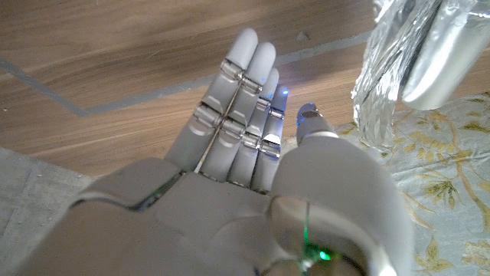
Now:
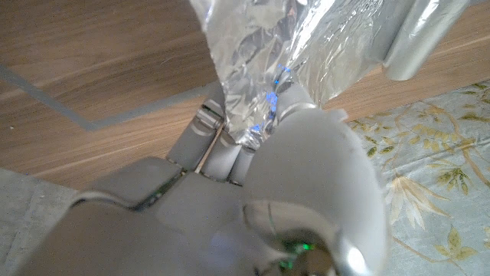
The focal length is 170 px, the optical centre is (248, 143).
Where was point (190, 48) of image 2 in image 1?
[179, 42]
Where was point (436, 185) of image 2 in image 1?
[424, 197]
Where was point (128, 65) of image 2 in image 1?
[116, 56]
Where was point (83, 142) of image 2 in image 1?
[76, 128]
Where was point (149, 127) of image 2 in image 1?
[141, 117]
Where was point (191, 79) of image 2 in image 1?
[181, 73]
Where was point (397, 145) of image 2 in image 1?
[391, 152]
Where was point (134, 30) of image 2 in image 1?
[120, 21]
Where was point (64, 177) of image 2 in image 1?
[60, 158]
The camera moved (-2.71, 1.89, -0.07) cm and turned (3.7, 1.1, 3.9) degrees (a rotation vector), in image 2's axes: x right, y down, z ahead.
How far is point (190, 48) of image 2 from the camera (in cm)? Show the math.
Match in image 1: (179, 42)
Lens distortion: small, but non-square pixels can throw off triangulation
Depth: about 25.1 cm
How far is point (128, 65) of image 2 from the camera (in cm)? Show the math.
Match in image 1: (116, 56)
Lens distortion: small, but non-square pixels can throw off triangulation
Depth: about 25.1 cm
